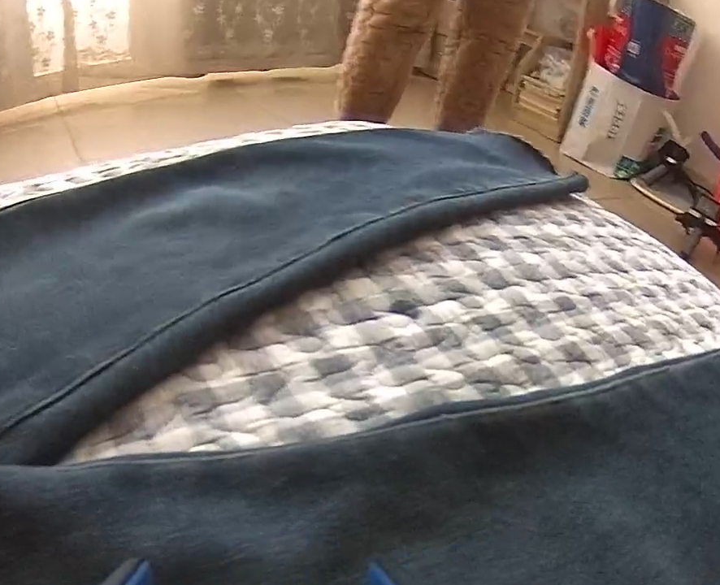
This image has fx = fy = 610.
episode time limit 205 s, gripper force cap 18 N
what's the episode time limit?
205 s
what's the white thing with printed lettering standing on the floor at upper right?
It's a white bag with printing on it.
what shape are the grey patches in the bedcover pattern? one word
Square
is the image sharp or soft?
It's fairly soft, with fine detail smeared across the frame.
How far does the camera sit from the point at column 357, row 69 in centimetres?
It's roughly 132 centimeters from the lens.
